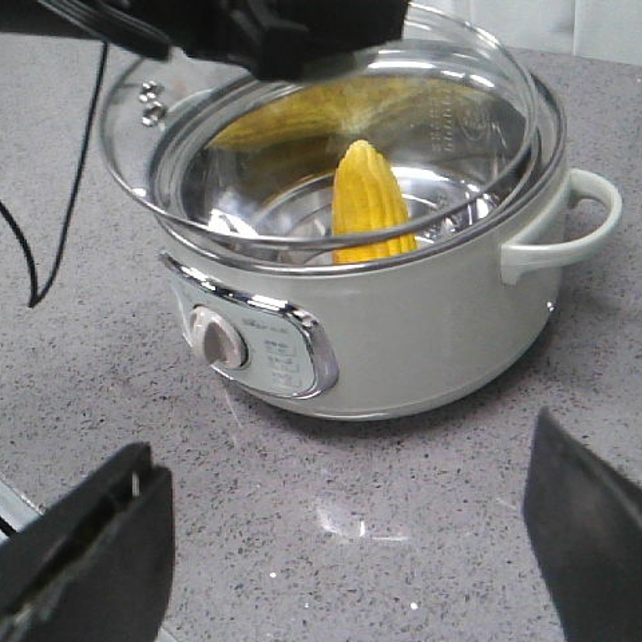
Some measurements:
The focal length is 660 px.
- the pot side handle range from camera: 0.311 metres.
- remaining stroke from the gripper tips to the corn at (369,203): 0.300 metres.
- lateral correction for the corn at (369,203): 0.018 metres right.
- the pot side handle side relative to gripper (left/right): Right.
